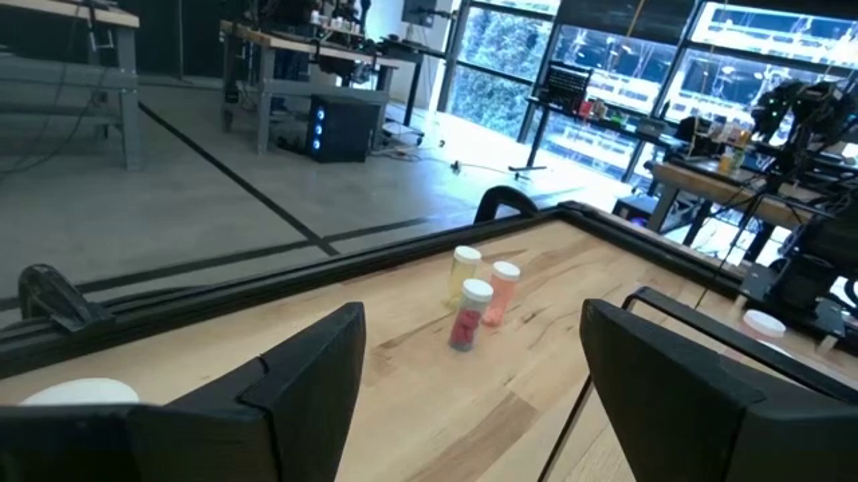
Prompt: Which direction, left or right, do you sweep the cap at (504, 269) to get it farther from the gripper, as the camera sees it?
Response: right

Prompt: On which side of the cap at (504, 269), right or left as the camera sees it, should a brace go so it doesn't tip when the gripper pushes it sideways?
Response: right

